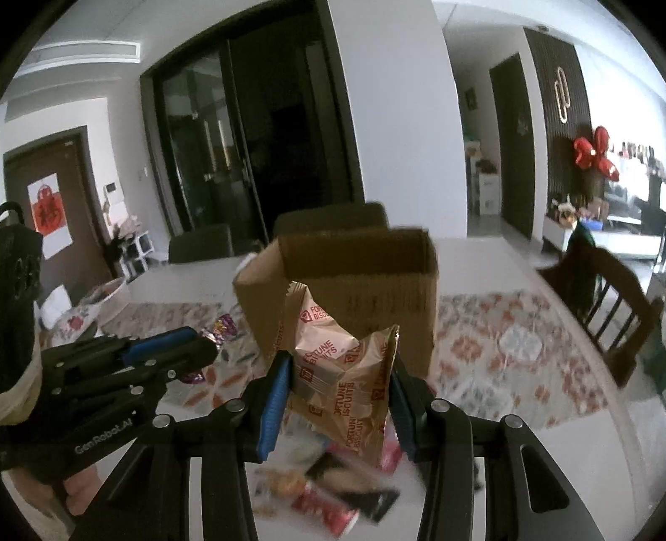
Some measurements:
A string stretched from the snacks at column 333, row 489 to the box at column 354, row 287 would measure 0.20 m.
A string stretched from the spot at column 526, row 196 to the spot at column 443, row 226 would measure 1.76 m.
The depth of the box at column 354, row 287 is 0.25 m.
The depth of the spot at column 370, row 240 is 0.37 m.
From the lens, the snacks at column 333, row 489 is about 0.18 m away.
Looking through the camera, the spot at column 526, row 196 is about 2.17 m away.
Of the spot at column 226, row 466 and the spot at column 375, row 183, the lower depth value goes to the spot at column 226, row 466.
